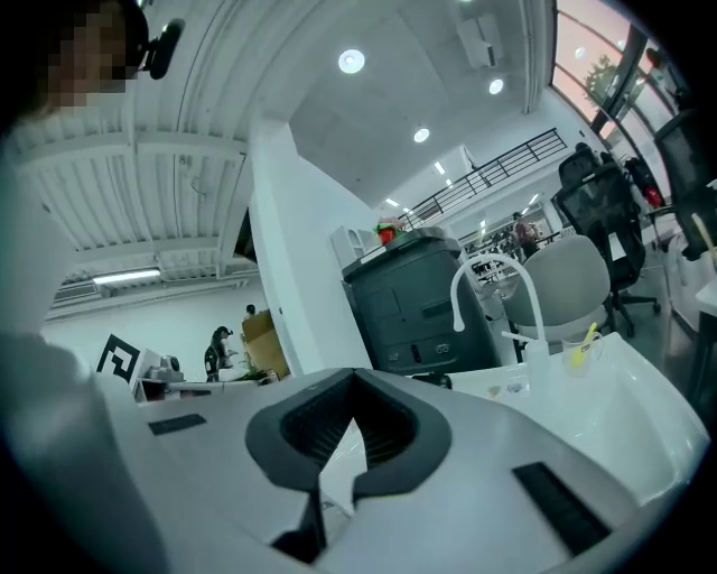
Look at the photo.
Out of the spot at (294, 181) and the spot at (206, 218), the one further from the camera is the spot at (206, 218).
Along the camera's viewing axis, the spot at (204, 283) is 10.2 feet out.
The distance from the spot at (204, 283) to the spot at (317, 257) is 13.3 feet.
Measured from the camera, the spot at (317, 257) is 2.6 feet away.
The depth of the spot at (289, 235) is 2.3 feet.
Between the spot at (454, 147) and the spot at (329, 139), the object deeper in the scene is the spot at (454, 147).
Measured in 3D, the distance from the spot at (294, 181) to the spot at (206, 218) is 6.8 feet.
